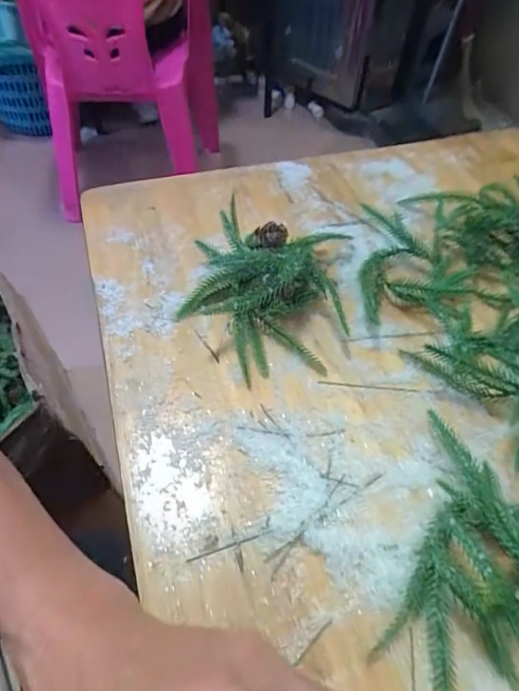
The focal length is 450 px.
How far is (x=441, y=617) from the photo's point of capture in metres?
0.24

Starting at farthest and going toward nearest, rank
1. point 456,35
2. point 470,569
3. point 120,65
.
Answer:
point 456,35
point 120,65
point 470,569

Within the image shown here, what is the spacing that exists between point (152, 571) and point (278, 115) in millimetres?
2005

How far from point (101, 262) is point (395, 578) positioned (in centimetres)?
33.3

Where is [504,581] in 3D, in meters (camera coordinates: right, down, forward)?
(0.124, 0.119, 0.229)

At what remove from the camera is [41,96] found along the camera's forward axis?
5.322ft

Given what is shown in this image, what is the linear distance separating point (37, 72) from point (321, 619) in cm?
180.9

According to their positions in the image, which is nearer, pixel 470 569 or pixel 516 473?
pixel 470 569

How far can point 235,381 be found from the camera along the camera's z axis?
336 millimetres

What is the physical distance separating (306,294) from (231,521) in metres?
0.18

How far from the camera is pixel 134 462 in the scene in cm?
29.7

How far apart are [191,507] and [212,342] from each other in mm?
128

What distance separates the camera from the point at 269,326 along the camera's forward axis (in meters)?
0.36

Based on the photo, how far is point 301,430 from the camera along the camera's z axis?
312mm

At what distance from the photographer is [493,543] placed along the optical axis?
0.788ft

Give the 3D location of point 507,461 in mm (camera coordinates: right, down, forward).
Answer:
(166, 78, 304)

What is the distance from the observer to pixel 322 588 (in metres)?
0.26

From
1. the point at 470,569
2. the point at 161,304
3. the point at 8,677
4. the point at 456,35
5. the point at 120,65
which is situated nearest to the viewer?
the point at 470,569

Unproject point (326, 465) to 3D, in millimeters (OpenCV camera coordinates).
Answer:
(44, 78, 296)

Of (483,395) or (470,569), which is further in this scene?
(483,395)

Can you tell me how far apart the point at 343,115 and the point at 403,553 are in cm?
208.1

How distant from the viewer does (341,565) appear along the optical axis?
26.2 centimetres

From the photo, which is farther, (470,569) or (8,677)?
(8,677)
